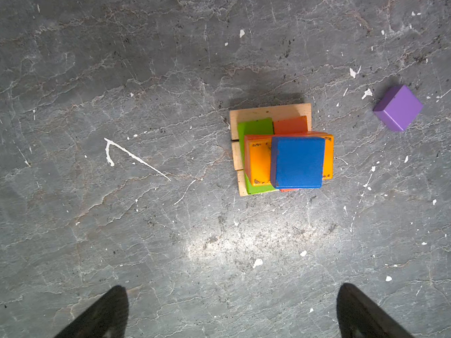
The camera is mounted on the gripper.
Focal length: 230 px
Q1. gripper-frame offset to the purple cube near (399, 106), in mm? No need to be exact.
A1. right: 158, then up: 44, then forward: 151

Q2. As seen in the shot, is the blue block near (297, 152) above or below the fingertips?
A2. above

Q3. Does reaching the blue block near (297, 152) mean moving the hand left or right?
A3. right

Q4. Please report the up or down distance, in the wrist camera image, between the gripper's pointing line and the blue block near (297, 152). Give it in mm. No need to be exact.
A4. up: 36

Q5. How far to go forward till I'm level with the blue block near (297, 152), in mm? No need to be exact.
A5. 64

